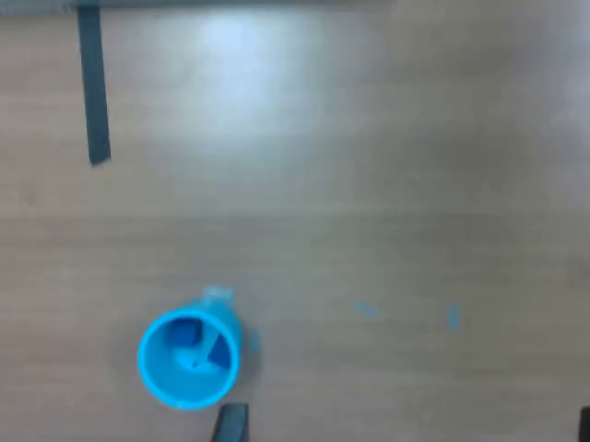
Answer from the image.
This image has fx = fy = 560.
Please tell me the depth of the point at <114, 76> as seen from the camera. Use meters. 0.584 meters
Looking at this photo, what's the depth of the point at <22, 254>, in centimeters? 62.0 centimeters
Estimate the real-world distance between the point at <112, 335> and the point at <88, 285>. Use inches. 2.4 inches
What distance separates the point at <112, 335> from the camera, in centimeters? 62.7 centimeters
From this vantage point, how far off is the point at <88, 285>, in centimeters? 62.0 centimeters
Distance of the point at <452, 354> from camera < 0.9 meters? yep
